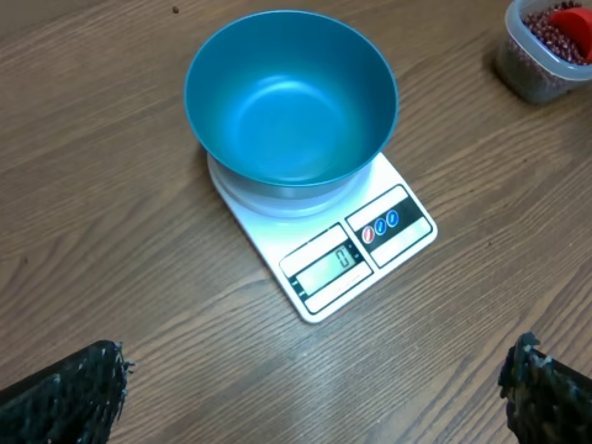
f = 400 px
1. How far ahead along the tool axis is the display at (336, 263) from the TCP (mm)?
230 mm
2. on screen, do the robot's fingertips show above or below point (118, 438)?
above
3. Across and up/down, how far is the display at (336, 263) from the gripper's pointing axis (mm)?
right 14 mm / down 114 mm
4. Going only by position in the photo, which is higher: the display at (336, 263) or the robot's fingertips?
the display at (336, 263)
